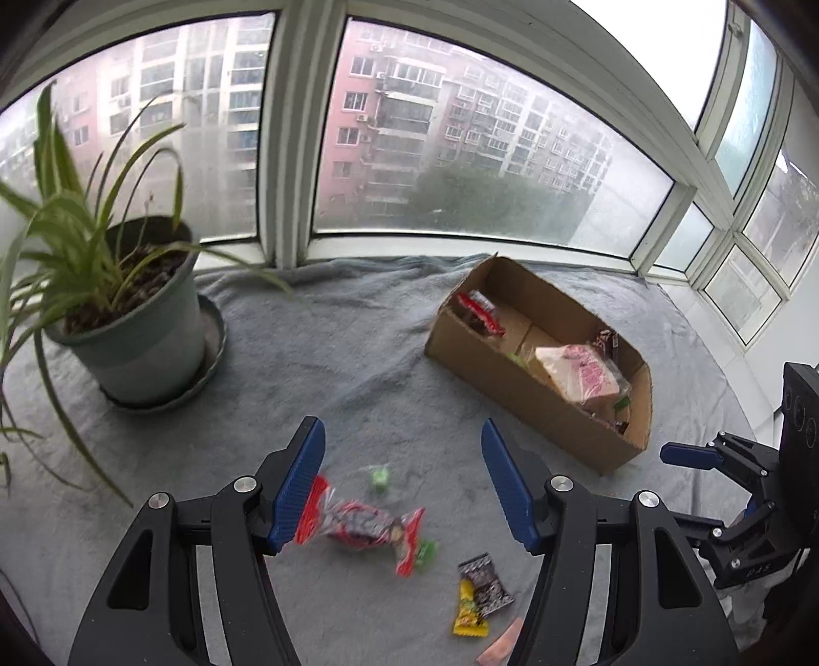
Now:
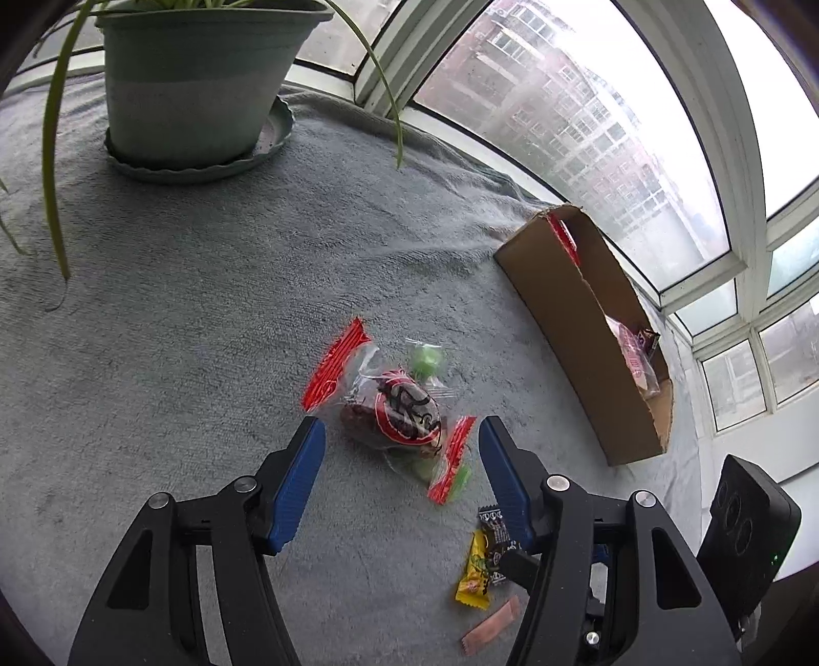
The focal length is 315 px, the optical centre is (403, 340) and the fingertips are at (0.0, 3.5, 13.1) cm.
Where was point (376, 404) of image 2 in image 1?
[339, 529]
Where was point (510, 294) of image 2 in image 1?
[449, 380]
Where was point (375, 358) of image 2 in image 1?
[336, 495]
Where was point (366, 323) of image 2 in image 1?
[329, 467]
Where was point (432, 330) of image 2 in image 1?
[380, 451]
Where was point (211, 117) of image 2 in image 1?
[164, 367]
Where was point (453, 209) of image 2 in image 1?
[377, 327]
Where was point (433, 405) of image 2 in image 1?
[381, 516]
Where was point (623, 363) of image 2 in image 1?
[564, 400]
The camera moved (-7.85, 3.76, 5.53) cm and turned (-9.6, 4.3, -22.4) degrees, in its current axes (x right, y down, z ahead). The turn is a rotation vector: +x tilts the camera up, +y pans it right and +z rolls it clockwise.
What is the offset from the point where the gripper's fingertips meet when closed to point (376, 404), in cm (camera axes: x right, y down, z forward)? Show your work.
Same point in image 1: (339, 529)
Lens distortion: too large to triangulate
Depth by eye ≈ 12.6 cm
Right of the camera = (x - centre x) × depth / focal length = (376 - 403) × 12.6 / 315 = -1.1 cm
Down from the camera = (y - centre y) × depth / focal length = (404 - 340) × 12.6 / 315 = 2.6 cm
From the fingertips = (right, down, depth) - fingertips = (-1.1, 2.6, 12.6) - (0.0, 3.5, 13.1) = (-1.1, -0.9, -0.5) cm
If I closed now, would that point be between the fingertips? yes
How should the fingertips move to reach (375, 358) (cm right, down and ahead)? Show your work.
Same point in image 1: (336, 495)
Lens distortion: too large to triangulate
Depth by eye ≈ 15.0 cm
Right of the camera = (x - centre x) × depth / focal length = (375 - 403) × 15.0 / 315 = -1.3 cm
Down from the camera = (y - centre y) × depth / focal length = (358 - 340) × 15.0 / 315 = 0.9 cm
From the fingertips = (right, down, depth) - fingertips = (-1.3, 0.9, 15.0) - (0.0, 3.5, 13.1) = (-1.3, -2.6, 1.9) cm
If I closed now, would that point be between the fingertips? no
